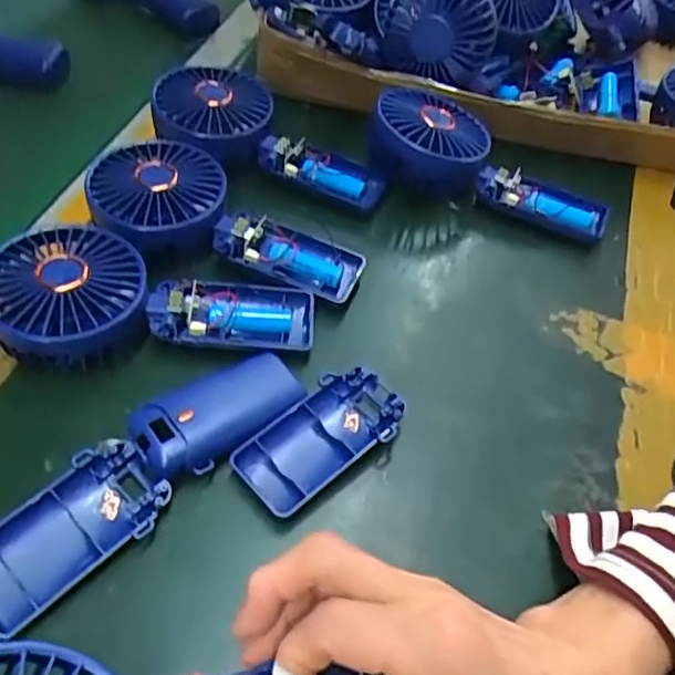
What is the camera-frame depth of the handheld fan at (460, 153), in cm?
48.1
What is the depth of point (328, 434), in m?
0.339
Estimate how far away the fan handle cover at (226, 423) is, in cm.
34.6
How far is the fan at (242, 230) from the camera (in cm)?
42.4
